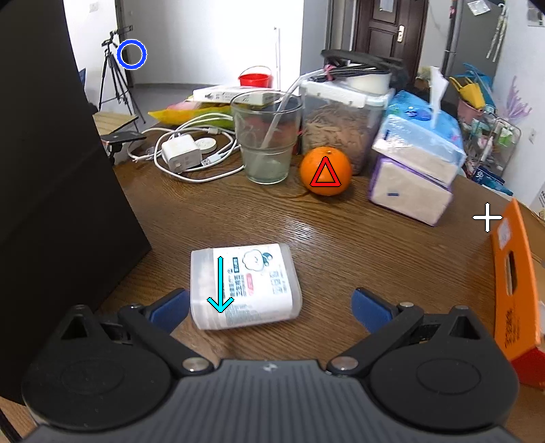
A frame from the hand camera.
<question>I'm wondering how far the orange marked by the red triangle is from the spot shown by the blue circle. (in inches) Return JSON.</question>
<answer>{"answer_in": 166.3}</answer>
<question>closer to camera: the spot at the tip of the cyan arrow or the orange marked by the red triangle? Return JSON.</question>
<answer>{"answer": "spot at the tip of the cyan arrow"}</answer>
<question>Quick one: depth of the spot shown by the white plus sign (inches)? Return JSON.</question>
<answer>{"answer_in": 11.8}</answer>
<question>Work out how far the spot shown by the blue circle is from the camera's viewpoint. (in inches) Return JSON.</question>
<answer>{"answer_in": 110.0}</answer>
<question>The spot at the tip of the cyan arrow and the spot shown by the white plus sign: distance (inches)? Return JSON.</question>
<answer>{"answer_in": 16.1}</answer>
